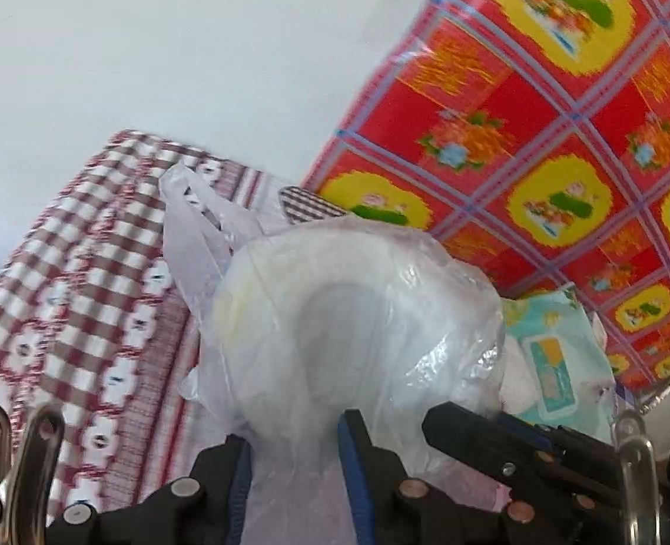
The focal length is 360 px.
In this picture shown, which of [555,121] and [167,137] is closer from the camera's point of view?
[555,121]

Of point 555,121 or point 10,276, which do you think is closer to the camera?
point 10,276

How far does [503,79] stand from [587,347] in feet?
0.978

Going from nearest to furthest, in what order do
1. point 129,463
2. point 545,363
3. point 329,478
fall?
1. point 329,478
2. point 129,463
3. point 545,363

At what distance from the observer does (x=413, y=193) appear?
1.120 ft

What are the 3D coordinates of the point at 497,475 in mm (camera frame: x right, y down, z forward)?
(61, 69, 105)

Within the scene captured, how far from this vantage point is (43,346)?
0.164m

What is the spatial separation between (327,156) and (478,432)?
26.9cm

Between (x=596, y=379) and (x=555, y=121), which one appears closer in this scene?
(x=555, y=121)

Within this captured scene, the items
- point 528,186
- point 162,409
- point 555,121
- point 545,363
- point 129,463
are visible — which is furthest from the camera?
point 545,363

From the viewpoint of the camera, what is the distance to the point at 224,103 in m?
0.284

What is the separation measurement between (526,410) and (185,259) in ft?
1.101

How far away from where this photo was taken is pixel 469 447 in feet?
0.376

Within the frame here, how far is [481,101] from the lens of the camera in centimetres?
25.0

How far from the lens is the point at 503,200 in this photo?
0.329 metres

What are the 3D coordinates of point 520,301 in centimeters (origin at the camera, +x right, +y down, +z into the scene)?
(21.2, 2.6, 37.2)

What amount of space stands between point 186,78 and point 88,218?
145 mm

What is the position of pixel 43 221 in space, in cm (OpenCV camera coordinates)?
(-21.9, -4.9, 20.8)

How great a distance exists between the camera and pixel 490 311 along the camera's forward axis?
146 mm

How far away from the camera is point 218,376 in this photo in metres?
0.127

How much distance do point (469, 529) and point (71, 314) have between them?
0.237 meters

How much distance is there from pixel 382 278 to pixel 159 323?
15.2 cm

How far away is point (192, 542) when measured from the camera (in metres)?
0.056
